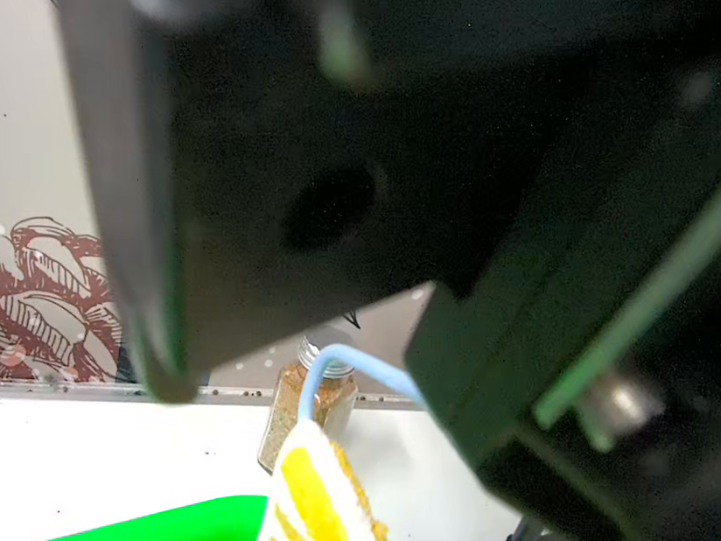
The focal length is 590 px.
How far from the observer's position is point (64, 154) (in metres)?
0.449

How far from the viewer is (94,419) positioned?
1.495 feet

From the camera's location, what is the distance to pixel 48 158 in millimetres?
446

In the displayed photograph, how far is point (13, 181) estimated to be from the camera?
0.447 metres

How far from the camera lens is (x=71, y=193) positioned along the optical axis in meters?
0.464

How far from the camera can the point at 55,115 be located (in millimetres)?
434

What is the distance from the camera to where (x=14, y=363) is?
517 mm
